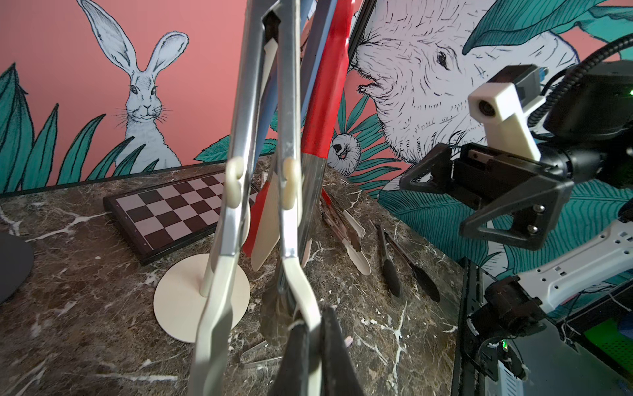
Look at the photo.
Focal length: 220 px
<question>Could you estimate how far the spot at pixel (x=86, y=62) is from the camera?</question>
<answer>14.6 inches.</answer>
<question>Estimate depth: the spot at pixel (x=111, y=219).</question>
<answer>15.5 inches.</answer>
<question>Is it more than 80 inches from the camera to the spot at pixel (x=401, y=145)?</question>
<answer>No.</answer>
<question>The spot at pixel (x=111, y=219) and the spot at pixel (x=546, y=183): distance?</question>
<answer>23.4 inches.</answer>
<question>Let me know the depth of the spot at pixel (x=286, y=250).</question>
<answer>3.6 inches.</answer>
